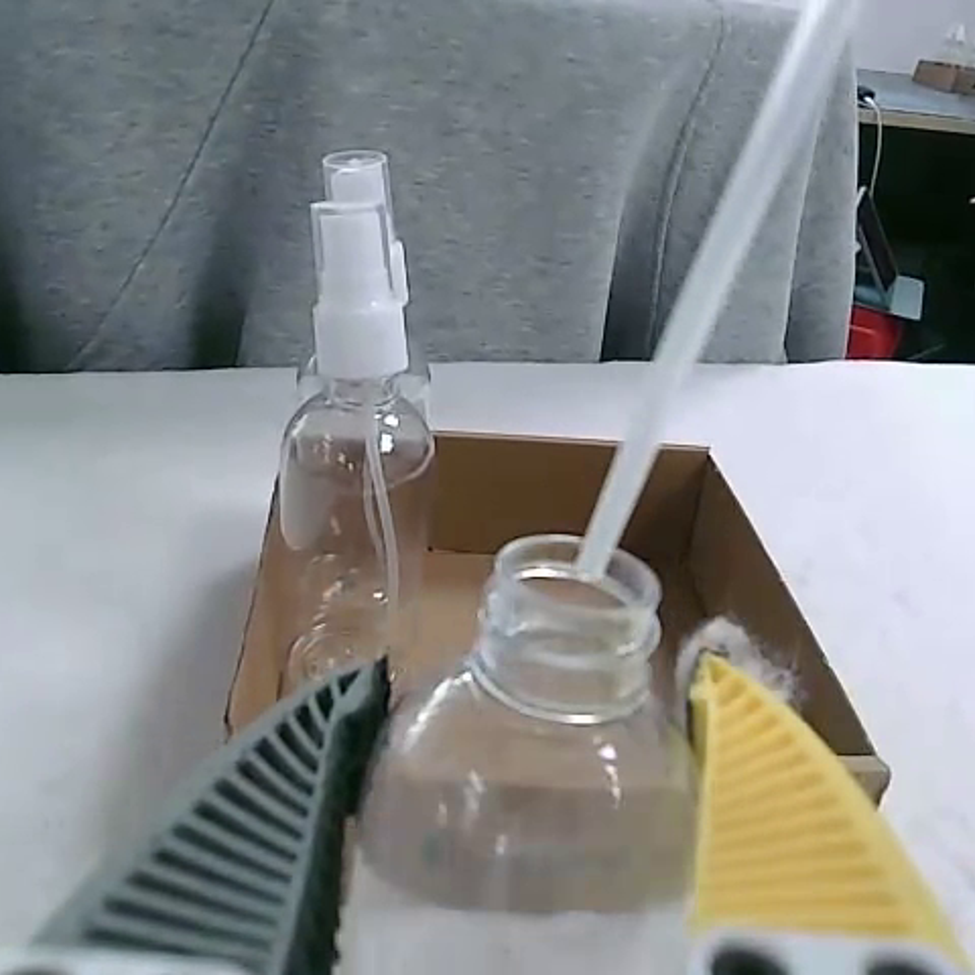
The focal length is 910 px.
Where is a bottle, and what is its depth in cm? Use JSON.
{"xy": [525, 831], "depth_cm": 10.3}
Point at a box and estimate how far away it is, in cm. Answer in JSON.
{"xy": [508, 488], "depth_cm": 36.2}
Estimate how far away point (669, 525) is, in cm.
36.1
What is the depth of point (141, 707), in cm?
28.4
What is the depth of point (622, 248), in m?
0.515
